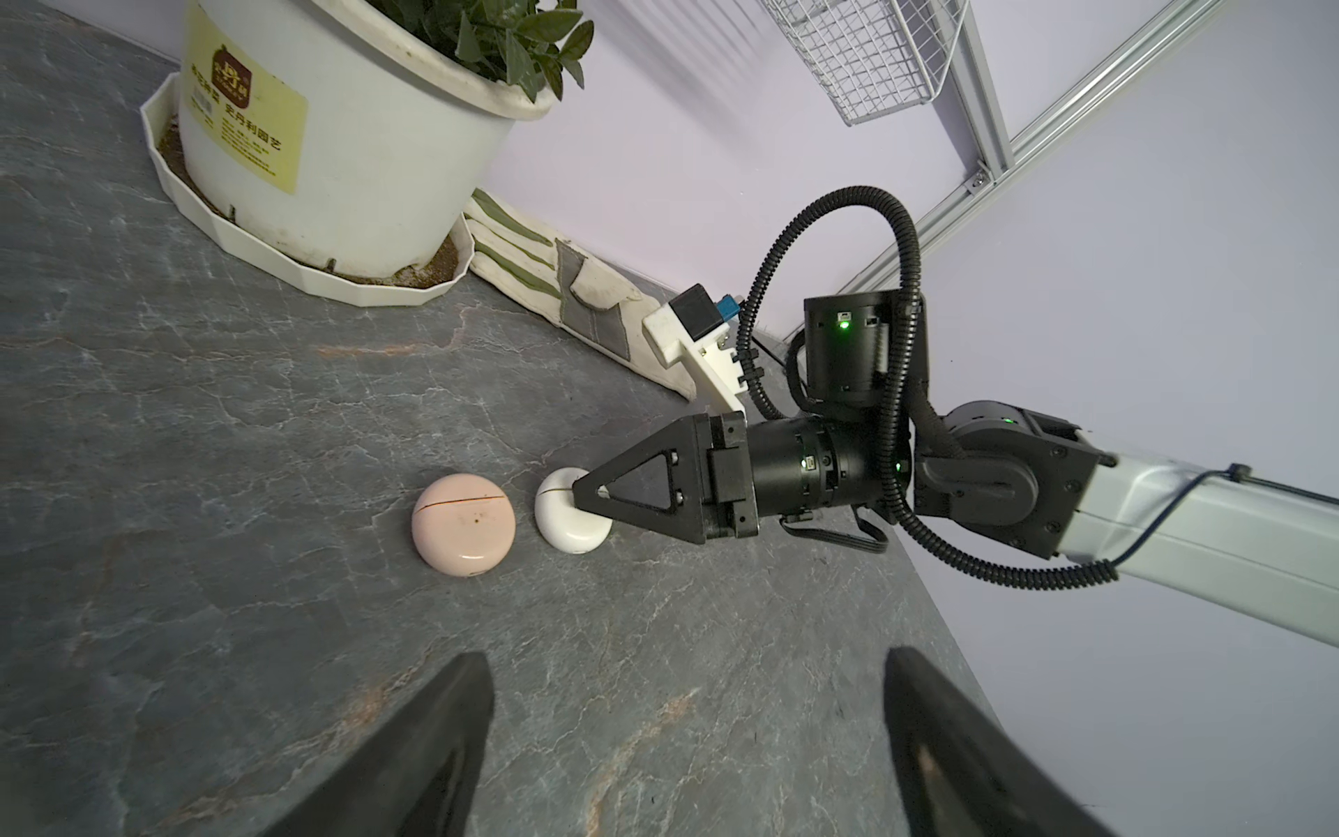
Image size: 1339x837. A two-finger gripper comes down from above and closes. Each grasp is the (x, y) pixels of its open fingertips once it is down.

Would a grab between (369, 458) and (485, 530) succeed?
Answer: No

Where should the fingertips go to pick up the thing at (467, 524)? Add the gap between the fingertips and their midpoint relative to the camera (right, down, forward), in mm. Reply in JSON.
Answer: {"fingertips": [[402, 483], [511, 578]], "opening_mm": 72, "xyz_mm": [-113, 58, 242]}

